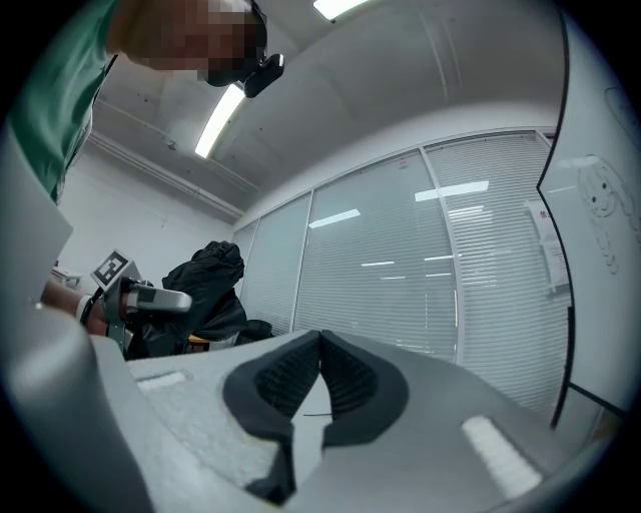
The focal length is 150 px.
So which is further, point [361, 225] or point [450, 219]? Point [361, 225].
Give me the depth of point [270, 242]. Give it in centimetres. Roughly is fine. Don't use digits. One hundred eighty-two centimetres.
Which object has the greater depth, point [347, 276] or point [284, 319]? Point [284, 319].
